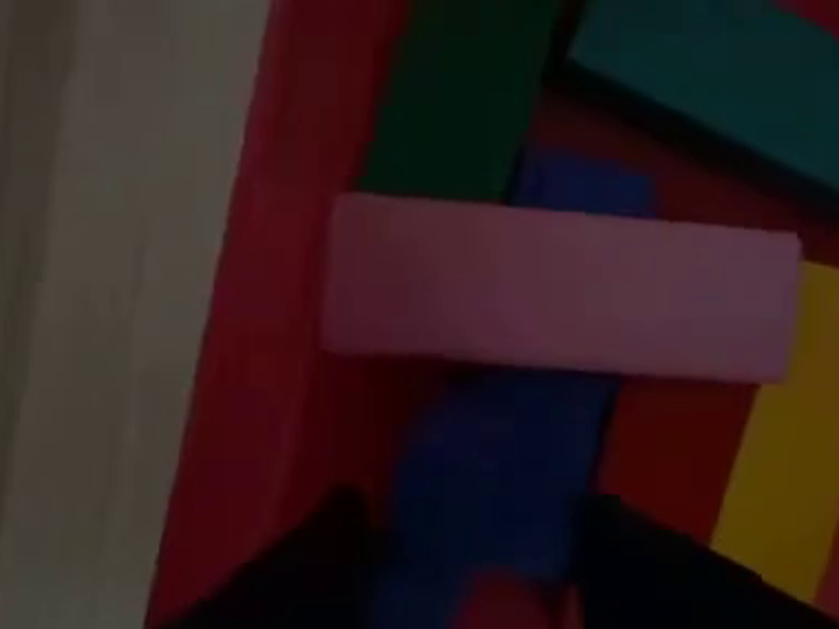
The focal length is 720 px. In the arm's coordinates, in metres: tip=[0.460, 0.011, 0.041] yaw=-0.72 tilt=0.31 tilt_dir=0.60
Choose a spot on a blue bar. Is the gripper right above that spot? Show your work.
Blue bar: pixel (480, 499)
Going straight down, the gripper lands at: (478, 527)
Offset right in the picture: about 0.000 m
Offset up in the picture: about 0.004 m
Picture right, in the arm's axes = (cos(yaw), sin(yaw)) = (cos(-0.72), sin(-0.72)) = (0.752, -0.659)
Picture up, in the arm's axes = (-sin(yaw), cos(yaw)) = (0.659, 0.752)
Move = offset right * picture right + offset up * picture up = 0.000 * (0.752, -0.659) + 0.004 * (0.659, 0.752) = (0.003, 0.003) m
Goal = tip + move = (0.460, 0.011) + (0.003, 0.003) = (0.463, 0.014) m
Distance to move = sqrt(0.003^2 + 0.003^2) = 0.004 m
Lined up (within 0.02 m)? 0.004 < 0.02, so yes
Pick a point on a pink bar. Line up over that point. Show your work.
Pink bar: pixel (564, 288)
Going straight down, the gripper lands at: (478, 527)
Offset right in the picture: about 0.012 m
Offset up in the picture: about 0.036 m
Picture right, in the arm's axes = (cos(yaw), sin(yaw)) = (cos(-0.72), sin(-0.72)) = (0.752, -0.659)
Picture up, in the arm's axes = (-sin(yaw), cos(yaw)) = (0.659, 0.752)
Move = offset right * picture right + offset up * picture up = 0.012 * (0.752, -0.659) + 0.036 * (0.659, 0.752) = (0.033, 0.019) m
Goal = tip + move = (0.460, 0.011) + (0.033, 0.019) = (0.493, 0.030) m
Distance to move = sqrt(0.033^2 + 0.019^2) = 0.038 m
Lined up to begin with (within 0.02 m)? 0.038 >= 0.02, so no
